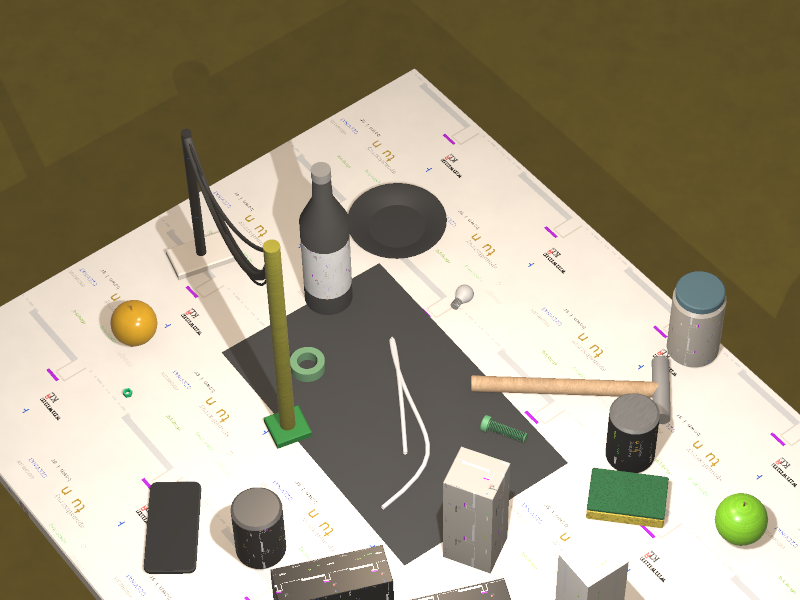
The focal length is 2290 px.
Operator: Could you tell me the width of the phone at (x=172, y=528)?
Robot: 0.08 m.
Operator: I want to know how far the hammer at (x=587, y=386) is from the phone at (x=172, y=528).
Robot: 0.66 m.
